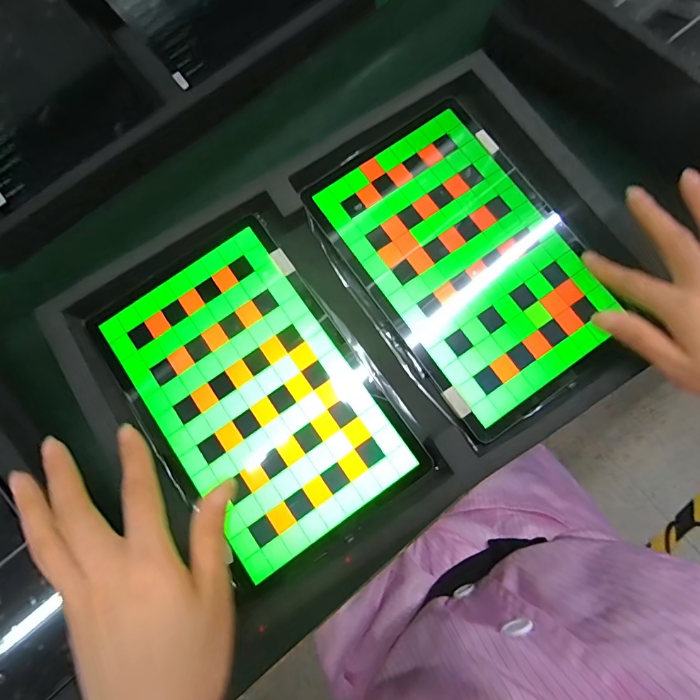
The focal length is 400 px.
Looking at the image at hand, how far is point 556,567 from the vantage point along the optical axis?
0.936 feet

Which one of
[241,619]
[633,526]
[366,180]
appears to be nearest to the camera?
[241,619]

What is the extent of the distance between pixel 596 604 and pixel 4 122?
0.605 m

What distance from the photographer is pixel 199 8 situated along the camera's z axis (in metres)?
0.395

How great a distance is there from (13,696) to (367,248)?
1.367 ft

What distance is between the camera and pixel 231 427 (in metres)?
0.308

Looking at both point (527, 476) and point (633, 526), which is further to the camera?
point (633, 526)

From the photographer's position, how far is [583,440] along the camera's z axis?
3.354ft

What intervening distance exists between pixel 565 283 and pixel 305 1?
0.361 m

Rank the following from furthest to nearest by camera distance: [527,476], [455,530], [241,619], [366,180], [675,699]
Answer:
[527,476] > [455,530] > [366,180] > [241,619] > [675,699]

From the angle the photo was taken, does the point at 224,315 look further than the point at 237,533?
Yes

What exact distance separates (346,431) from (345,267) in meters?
0.132

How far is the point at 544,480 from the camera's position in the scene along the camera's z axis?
477 mm

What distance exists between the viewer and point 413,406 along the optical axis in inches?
12.25

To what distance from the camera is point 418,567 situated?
398 mm

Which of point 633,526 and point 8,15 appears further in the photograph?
point 633,526

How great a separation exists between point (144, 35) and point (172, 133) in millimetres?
121

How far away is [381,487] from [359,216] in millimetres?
217

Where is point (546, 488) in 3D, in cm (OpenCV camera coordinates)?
(22.7, 16.0, 46.5)

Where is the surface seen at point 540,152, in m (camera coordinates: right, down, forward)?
(0.157, -0.162, 0.330)

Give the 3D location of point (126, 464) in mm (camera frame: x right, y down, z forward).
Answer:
(-128, 65, 230)

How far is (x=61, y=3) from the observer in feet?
1.315

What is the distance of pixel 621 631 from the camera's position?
8.05 inches
